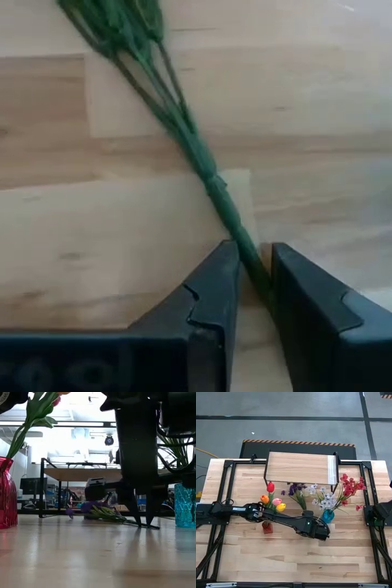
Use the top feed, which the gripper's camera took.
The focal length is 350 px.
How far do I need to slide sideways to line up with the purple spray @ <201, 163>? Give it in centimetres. 1.8 cm left, approximately.
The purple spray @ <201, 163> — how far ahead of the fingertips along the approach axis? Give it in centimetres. About 1.0 cm.
